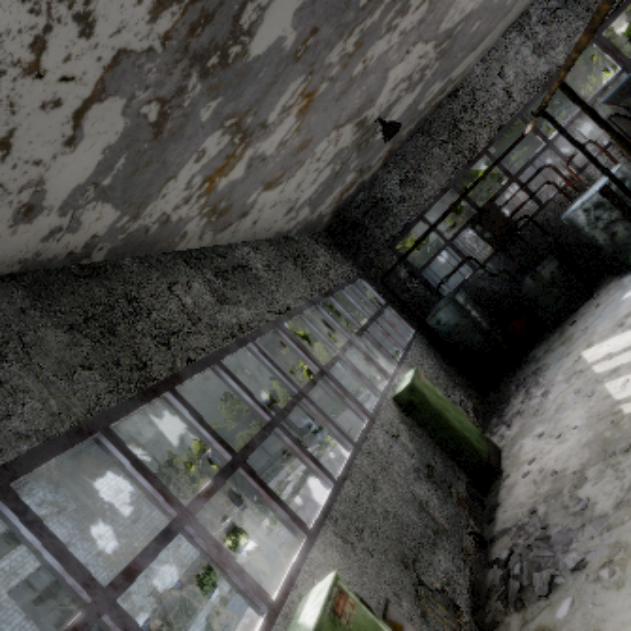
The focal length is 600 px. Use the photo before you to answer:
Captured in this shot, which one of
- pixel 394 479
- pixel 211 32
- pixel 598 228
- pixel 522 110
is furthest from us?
pixel 522 110

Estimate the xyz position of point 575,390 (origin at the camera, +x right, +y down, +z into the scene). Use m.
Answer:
(5.19, 1.51, 12.12)

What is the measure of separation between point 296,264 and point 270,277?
2141mm

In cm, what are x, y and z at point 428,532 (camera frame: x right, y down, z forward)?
(163, 315, 873)

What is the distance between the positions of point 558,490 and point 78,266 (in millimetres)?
7678

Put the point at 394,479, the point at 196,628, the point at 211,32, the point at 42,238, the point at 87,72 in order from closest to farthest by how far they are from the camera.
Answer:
the point at 87,72, the point at 211,32, the point at 42,238, the point at 394,479, the point at 196,628

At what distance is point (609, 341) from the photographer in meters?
12.8

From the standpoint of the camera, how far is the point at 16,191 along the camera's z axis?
5267 mm

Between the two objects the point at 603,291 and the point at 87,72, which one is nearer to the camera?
the point at 87,72

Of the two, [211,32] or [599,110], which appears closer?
[211,32]

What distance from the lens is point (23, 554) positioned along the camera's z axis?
1197 inches

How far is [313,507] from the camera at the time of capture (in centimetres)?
2548

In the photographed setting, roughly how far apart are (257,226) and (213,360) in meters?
5.09

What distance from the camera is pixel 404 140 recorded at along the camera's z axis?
703 inches

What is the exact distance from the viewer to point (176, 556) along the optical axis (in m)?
37.4

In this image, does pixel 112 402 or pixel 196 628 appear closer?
pixel 112 402

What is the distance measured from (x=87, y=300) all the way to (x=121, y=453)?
216cm

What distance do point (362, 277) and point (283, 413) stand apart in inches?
411

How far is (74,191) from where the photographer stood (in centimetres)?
601

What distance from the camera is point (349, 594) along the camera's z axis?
552cm

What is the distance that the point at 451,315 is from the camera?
57.0 ft

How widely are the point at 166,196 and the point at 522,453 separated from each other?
823 centimetres

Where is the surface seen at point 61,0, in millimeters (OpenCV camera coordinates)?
(-1715, -2117, 4064)
